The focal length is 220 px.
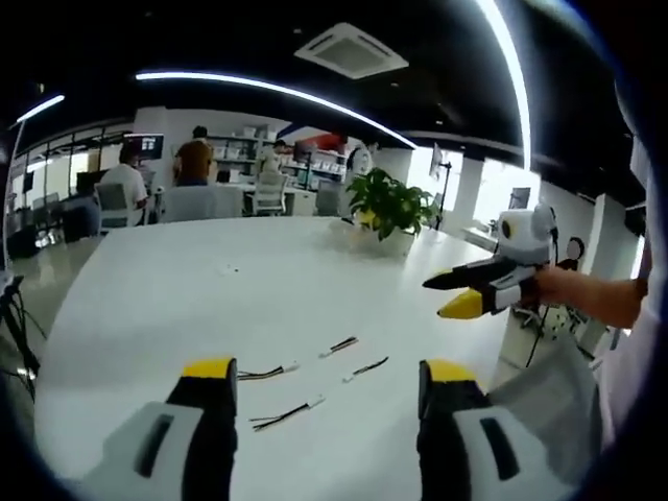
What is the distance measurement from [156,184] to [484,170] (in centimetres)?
787.8

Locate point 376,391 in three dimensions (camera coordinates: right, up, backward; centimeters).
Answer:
(6.3, -18.8, -26.9)

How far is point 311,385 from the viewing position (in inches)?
10.51

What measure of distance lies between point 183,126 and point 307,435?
20.316ft

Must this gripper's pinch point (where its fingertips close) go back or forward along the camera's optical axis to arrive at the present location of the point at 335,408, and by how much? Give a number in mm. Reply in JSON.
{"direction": "forward", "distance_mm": 111}

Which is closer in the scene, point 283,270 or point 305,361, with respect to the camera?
point 305,361

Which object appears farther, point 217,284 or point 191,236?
point 191,236

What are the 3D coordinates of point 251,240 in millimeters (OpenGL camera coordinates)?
(-306, 72, -792)

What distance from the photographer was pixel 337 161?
233.36 inches

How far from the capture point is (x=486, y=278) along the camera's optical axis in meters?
0.24

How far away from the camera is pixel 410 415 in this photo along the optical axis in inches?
8.94

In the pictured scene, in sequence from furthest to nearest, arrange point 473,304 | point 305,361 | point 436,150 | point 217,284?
point 436,150, point 217,284, point 305,361, point 473,304

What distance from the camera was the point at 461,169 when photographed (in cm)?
446.2

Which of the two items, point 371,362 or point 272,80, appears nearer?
point 371,362

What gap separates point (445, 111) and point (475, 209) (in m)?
2.37

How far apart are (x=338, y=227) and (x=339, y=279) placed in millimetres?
395

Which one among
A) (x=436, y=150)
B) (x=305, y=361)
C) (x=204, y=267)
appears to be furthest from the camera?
(x=436, y=150)

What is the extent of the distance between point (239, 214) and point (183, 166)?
1.62 m

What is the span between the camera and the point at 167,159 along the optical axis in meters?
3.80

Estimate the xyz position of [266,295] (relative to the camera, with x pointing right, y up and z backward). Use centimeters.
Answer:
(-14.3, -7.9, -46.2)

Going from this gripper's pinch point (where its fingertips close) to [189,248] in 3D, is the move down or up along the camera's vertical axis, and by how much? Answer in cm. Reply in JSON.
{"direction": "up", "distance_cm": 8.6}

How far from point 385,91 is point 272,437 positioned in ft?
15.34

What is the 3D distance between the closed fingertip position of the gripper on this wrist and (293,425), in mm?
169

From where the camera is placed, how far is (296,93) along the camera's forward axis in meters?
3.44

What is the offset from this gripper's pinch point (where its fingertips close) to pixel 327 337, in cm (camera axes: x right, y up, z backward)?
(-0.6, -8.7, -24.7)

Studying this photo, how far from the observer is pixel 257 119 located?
4.93 meters

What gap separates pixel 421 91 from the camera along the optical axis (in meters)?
2.79
